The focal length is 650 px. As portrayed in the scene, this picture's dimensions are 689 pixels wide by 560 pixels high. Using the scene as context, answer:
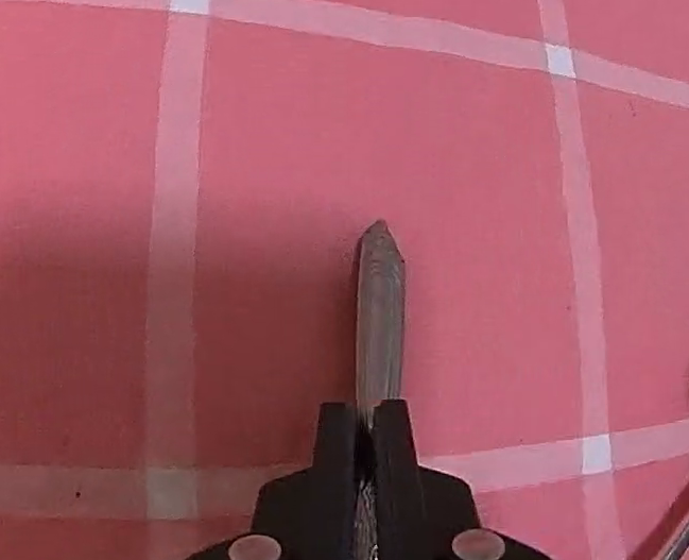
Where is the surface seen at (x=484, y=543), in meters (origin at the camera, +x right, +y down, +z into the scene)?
(0.018, 0.035, 0.081)

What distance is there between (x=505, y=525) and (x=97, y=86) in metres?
0.13

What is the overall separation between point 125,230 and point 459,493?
7.9 cm

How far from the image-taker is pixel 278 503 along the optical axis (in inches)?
3.64

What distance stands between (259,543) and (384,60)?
11.5cm

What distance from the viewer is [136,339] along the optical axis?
121mm

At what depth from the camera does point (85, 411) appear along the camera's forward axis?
0.12 meters

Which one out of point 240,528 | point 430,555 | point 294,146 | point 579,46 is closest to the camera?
point 430,555

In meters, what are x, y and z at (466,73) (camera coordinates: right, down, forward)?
(0.031, -0.053, 0.160)

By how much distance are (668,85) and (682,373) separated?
0.09 m

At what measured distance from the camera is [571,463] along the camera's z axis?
146mm

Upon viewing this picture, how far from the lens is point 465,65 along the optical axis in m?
0.16

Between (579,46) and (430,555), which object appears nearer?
(430,555)

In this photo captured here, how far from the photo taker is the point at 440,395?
0.14 metres

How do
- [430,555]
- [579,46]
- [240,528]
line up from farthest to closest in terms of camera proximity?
[579,46] > [240,528] > [430,555]

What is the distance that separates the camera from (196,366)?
125mm

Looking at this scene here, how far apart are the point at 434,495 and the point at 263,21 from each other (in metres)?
0.11

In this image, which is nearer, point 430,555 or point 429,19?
point 430,555

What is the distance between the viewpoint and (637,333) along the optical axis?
0.16m

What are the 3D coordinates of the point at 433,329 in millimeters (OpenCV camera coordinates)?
(20, 11, 143)

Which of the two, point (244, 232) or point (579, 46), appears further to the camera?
point (579, 46)

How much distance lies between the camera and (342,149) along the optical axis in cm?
14.4
